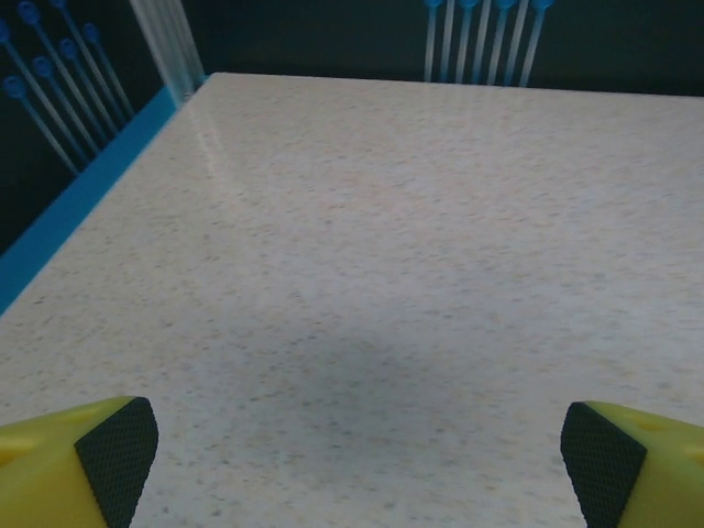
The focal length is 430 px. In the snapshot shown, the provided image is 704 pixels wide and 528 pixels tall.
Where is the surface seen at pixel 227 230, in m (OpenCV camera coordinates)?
(-0.107, -0.028, 0.367)

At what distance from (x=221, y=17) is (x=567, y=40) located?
0.404 meters

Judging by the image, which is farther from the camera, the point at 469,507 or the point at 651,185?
the point at 651,185

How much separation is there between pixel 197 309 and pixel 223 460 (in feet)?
0.372

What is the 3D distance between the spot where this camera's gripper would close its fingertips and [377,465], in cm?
16.4

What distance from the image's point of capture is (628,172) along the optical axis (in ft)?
1.248

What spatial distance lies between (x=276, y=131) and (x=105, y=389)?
0.302 meters

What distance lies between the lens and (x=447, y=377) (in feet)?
0.878

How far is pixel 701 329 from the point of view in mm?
277

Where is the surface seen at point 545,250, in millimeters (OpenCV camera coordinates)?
(149, -10, 329)

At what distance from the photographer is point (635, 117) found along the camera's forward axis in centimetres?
43.4

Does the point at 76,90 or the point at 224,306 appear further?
the point at 76,90

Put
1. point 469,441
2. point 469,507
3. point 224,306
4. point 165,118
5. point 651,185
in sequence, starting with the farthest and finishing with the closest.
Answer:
point 165,118
point 651,185
point 224,306
point 469,441
point 469,507

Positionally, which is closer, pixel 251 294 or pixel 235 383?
pixel 235 383

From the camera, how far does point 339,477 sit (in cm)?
23.5

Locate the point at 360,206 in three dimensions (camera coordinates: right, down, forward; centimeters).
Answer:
(0.7, -5.0, 37.4)

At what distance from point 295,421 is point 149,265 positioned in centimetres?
18.5

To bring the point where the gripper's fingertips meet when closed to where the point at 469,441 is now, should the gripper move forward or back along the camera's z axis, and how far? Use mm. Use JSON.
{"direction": "forward", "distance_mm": 149}

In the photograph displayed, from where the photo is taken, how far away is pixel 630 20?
1.406 feet

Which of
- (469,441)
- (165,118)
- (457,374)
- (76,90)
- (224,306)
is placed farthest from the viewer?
(165,118)

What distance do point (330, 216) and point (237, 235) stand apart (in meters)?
0.081

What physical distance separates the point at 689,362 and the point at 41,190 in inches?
21.49

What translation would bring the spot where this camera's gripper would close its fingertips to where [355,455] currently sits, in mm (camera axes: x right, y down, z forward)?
(1, 75, 148)

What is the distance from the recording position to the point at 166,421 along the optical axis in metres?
0.261

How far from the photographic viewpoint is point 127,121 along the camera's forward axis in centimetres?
50.6

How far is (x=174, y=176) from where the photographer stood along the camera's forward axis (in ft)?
1.384

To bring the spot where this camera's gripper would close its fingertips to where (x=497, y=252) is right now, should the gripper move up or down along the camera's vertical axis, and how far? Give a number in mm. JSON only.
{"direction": "up", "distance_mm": 43}
